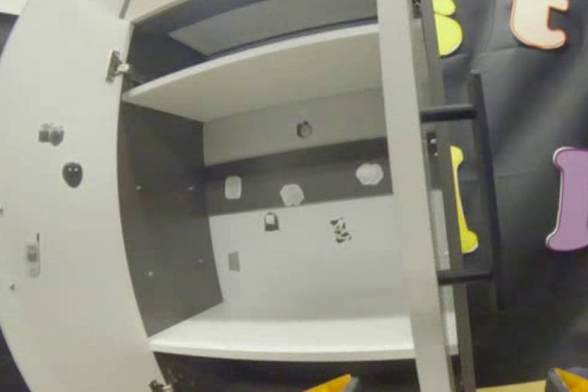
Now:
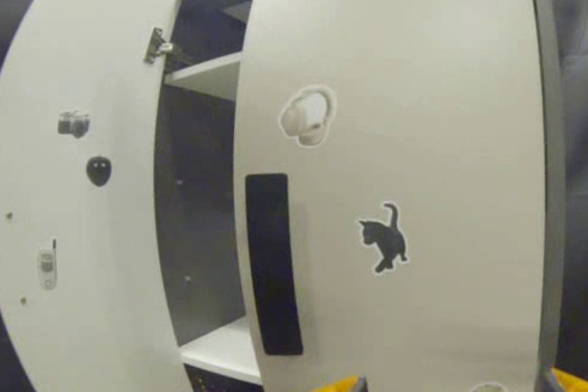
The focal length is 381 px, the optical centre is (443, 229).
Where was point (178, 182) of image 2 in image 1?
[138, 186]
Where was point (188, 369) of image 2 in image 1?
[157, 357]
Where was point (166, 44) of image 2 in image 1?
[123, 65]
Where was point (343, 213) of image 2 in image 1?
moved
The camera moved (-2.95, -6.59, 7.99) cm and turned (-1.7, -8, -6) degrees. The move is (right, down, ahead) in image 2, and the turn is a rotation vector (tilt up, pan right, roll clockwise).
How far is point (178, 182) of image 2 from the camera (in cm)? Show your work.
Same point in image 1: (138, 186)
Lens distortion: too large to triangulate
Depth: about 47.3 cm
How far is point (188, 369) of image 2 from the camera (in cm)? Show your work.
Same point in image 1: (157, 357)
Lens distortion: too large to triangulate
Depth: about 48.0 cm
